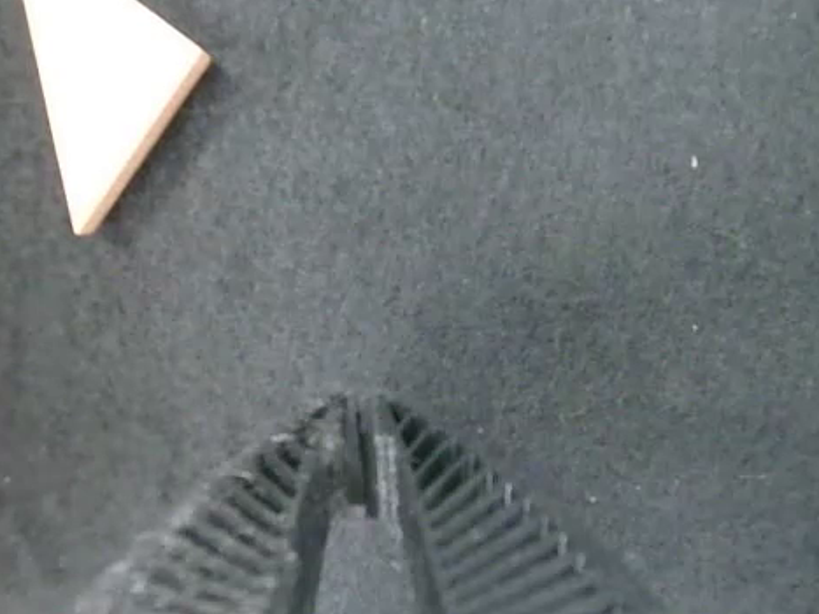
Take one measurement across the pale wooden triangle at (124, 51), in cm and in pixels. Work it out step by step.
Actual span ≈ 2.3 cm
Edge pixels: (37, 71), (187, 38)
Span in the image = √((187 - 37)² + (71 - 38)²) = 154 px
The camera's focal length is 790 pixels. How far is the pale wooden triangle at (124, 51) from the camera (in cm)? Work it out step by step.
Distance = focal length · actual span / span in the image = 790 · 2.3 / 154 = 11.8 cm
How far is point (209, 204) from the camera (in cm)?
13.1
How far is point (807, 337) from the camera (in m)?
0.137
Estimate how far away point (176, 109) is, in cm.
12.8
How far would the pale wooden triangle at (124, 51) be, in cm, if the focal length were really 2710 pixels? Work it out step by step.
Distance = focal length · actual span / span in the image = 2710 · 2.3 / 154 = 40.5 cm
